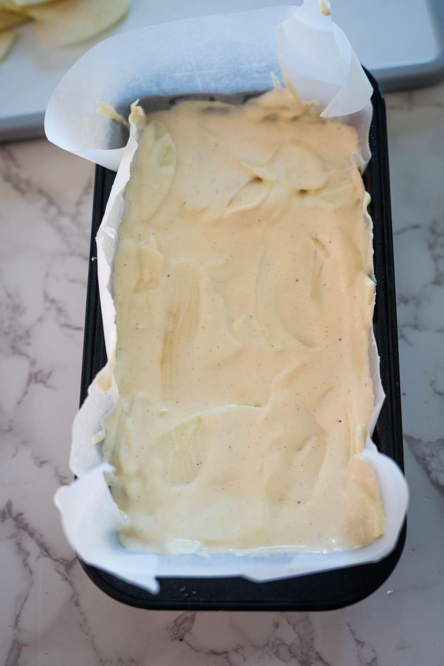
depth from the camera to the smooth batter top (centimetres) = 50.8
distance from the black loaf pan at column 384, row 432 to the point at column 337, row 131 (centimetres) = 16.0
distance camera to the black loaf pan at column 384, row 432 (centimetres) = 46.9
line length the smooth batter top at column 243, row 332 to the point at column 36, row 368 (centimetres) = 12.7
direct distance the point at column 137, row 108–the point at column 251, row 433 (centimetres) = 17.7
